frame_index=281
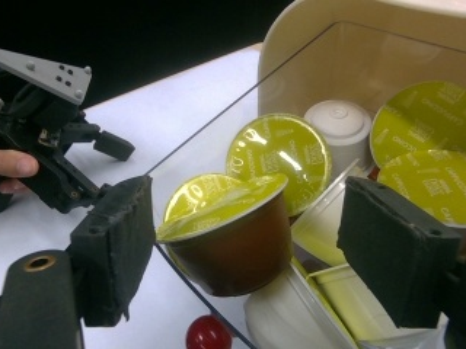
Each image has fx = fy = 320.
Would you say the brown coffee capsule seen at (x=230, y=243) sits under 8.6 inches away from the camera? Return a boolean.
true
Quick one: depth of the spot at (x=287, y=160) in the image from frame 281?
6.2 inches
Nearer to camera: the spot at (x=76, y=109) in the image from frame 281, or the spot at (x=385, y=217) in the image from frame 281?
the spot at (x=385, y=217) in the image from frame 281
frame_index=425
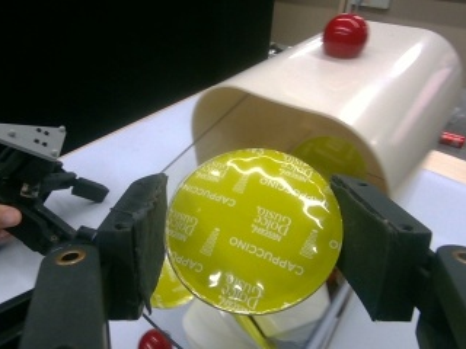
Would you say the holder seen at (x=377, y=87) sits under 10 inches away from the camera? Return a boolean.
true
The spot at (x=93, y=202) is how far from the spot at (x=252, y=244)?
14.3 inches
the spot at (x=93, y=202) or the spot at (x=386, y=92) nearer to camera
the spot at (x=386, y=92)
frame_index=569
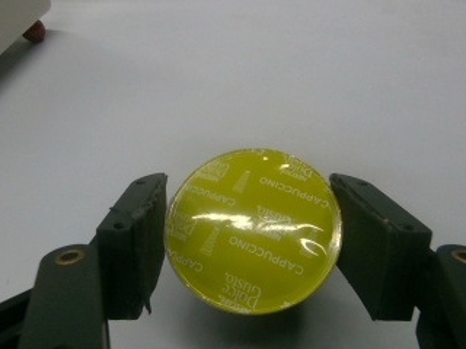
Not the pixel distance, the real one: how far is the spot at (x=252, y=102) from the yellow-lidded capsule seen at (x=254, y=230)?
4.4 inches
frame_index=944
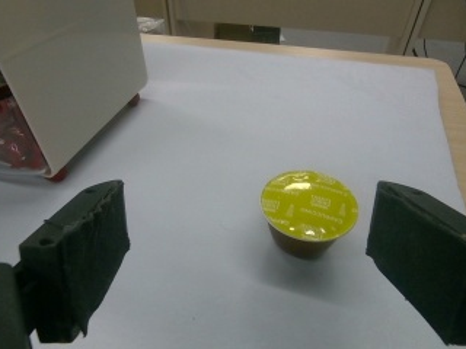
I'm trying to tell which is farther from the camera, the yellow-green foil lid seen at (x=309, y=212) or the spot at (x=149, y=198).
the spot at (x=149, y=198)
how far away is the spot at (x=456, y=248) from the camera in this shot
2.7 inches
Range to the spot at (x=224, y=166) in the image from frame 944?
10.1 inches
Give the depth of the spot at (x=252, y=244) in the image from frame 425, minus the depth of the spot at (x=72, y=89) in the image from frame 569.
-4.1 inches
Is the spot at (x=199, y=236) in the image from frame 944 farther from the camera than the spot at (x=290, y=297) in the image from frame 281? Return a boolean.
true
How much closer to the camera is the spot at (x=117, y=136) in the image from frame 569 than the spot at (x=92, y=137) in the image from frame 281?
6.4 inches
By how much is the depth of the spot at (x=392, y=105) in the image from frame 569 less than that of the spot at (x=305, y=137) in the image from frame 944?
4.3 inches
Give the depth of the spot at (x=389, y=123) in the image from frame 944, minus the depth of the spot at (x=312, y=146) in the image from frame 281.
5.9 inches
